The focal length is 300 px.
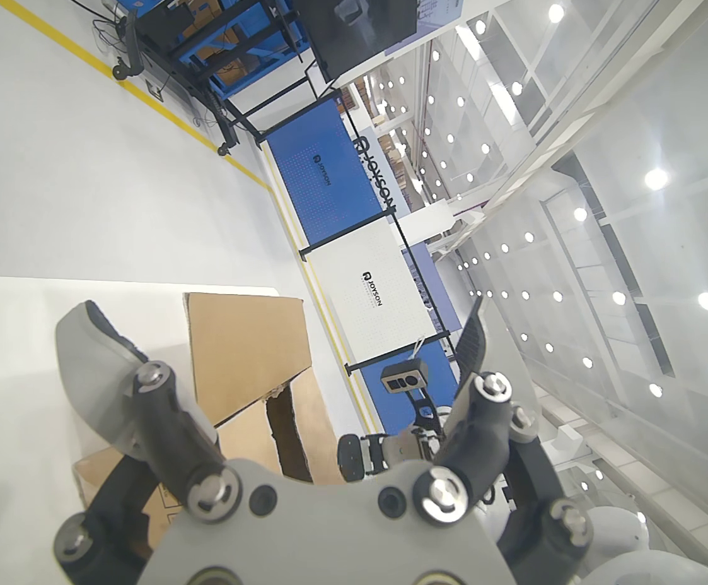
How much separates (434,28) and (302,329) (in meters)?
3.414

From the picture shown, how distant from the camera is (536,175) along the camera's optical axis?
519.2 centimetres

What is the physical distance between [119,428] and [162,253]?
1530 millimetres

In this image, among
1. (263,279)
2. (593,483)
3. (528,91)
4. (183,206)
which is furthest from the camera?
(593,483)

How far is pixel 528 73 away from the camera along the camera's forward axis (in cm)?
436.2

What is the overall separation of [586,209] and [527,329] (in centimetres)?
343.3

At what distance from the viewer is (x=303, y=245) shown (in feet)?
10.853

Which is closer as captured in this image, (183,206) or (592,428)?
(183,206)

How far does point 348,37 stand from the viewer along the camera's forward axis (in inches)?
71.90

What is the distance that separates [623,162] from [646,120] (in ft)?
1.868

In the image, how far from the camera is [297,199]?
329.3 cm

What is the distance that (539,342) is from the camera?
284.92 inches

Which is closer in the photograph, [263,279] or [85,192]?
[85,192]

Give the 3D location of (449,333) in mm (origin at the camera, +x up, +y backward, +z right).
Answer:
(-405, -3065, 946)

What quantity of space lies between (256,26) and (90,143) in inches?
63.50

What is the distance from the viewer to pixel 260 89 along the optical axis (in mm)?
2708

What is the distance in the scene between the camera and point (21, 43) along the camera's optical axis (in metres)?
0.921

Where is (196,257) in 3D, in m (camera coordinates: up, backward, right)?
(0.192, -1.572, -0.857)

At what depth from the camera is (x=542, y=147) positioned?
14.703 feet

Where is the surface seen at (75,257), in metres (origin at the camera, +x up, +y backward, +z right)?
(0.121, -0.931, -0.954)

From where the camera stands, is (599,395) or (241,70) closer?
(241,70)

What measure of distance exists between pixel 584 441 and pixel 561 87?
6.179m

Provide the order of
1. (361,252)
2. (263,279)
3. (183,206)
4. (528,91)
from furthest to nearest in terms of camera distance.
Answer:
(528,91) → (361,252) → (263,279) → (183,206)
